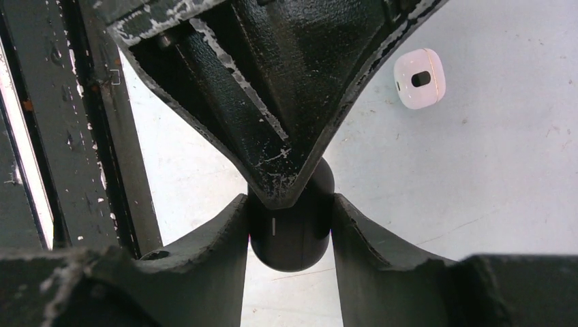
- Let me know whether the white earbud exceeds 3 cm in width.
1. Yes
2. No
- 1
- Estimate depth: the white earbud.
1. 26.7 cm
2. 16.5 cm
- 1
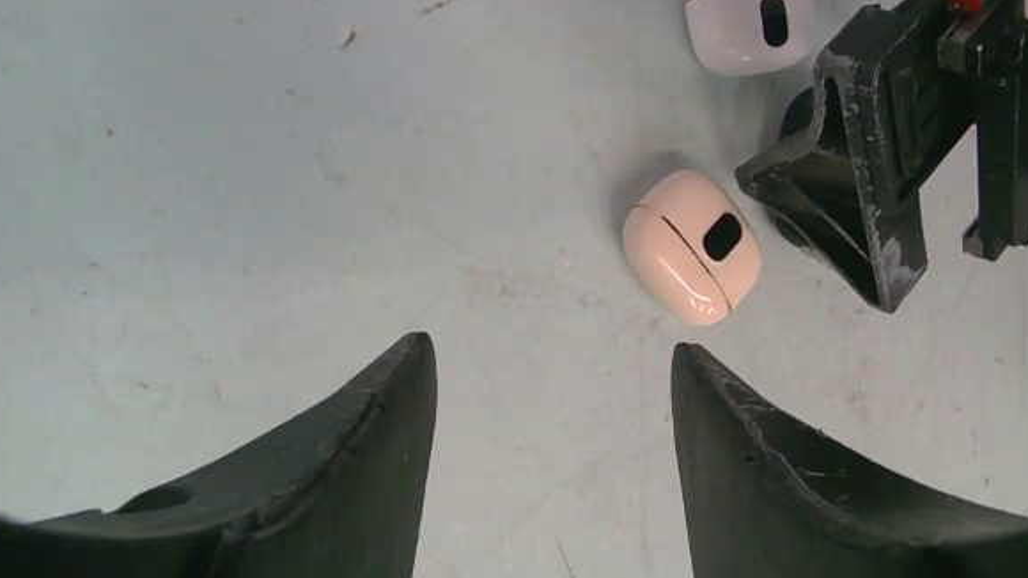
- Let me know whether the beige case exceeds 10 cm in width.
1. Yes
2. No
- 2
- Estimate depth: the beige case.
1. 52.0 cm
2. 13.7 cm
3. 26.7 cm
4. 7.1 cm
- 3
